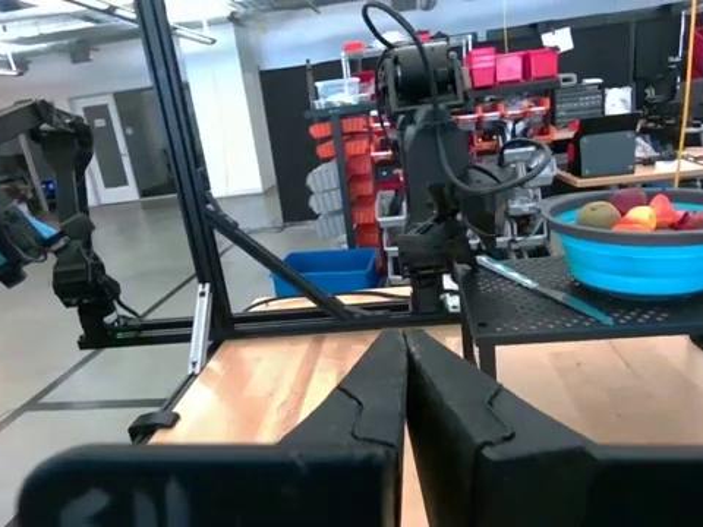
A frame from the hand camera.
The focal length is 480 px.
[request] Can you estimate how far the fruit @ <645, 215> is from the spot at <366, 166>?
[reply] 8.0 feet
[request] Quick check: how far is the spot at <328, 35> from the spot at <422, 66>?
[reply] 16.2 feet
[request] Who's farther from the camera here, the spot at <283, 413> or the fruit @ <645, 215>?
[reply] the spot at <283, 413>
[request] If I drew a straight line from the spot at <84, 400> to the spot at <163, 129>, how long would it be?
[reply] 7.3 feet
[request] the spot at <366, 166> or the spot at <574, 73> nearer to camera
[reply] the spot at <366, 166>
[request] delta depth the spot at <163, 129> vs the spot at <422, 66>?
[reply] 0.7 feet
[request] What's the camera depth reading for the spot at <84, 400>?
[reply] 7.9 feet
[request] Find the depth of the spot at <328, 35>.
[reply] 16.2 feet
